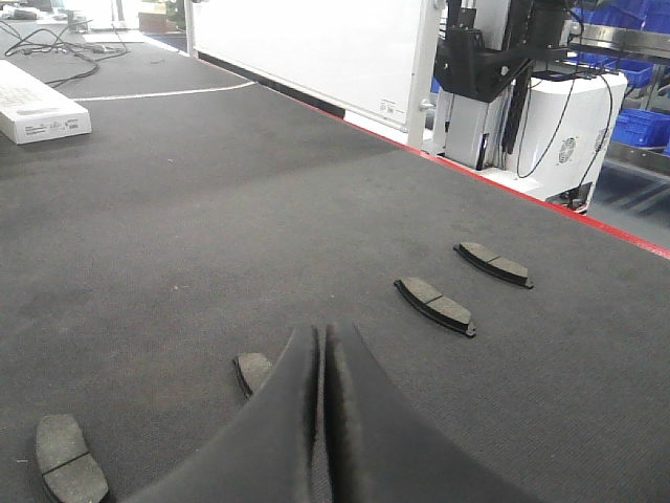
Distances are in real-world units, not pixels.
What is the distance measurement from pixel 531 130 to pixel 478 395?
4.569 ft

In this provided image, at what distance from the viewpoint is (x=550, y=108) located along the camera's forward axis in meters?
1.617

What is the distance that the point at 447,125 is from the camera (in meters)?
1.813

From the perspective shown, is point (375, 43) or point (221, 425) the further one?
point (375, 43)

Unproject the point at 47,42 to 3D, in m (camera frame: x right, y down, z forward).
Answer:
(-1.024, -0.698, 1.946)

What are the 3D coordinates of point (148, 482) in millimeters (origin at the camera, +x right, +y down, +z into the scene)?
(-125, 182, 375)

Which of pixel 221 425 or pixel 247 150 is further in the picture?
pixel 247 150

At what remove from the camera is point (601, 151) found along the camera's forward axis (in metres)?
1.872

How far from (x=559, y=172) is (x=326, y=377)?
6.087 ft

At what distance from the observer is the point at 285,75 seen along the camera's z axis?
148.4 cm

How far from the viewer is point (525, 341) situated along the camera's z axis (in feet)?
1.786

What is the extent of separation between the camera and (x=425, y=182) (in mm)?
923

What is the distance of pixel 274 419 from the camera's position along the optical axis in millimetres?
83

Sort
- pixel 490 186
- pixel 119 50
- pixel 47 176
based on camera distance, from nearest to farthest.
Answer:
pixel 47 176 → pixel 490 186 → pixel 119 50

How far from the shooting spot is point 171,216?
0.747 m

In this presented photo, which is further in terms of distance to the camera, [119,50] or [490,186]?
[119,50]

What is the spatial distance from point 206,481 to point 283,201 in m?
0.754

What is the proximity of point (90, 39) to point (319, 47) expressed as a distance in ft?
3.851

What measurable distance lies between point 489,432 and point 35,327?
0.436 metres

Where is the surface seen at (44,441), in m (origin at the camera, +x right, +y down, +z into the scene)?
(-0.204, 0.157, 0.384)

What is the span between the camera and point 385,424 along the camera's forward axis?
8.2cm

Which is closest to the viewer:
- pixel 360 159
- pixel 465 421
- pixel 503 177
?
pixel 465 421

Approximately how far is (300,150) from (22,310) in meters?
0.620
